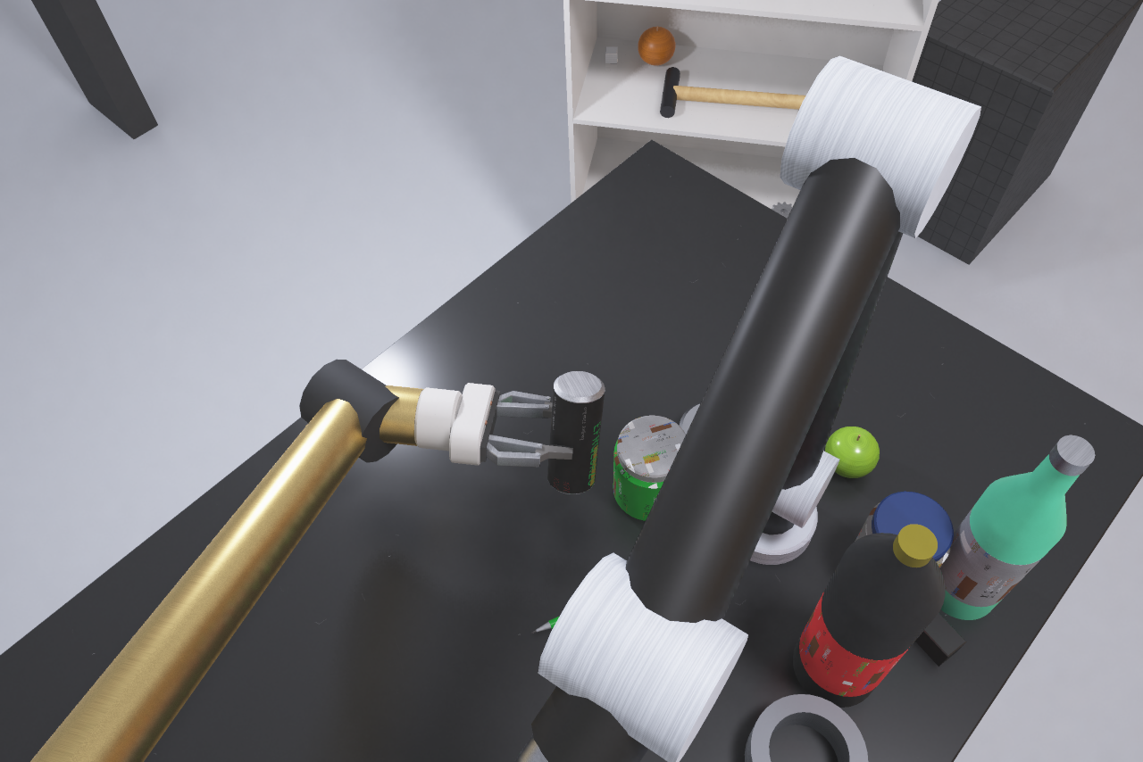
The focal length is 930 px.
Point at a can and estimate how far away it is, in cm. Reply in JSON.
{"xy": [576, 430], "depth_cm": 95.2}
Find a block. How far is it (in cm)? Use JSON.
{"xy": [940, 640], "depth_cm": 95.6}
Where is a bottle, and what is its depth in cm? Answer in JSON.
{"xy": [870, 615], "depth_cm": 76.4}
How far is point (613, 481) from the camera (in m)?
1.07
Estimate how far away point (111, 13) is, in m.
2.76
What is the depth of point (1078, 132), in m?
2.36
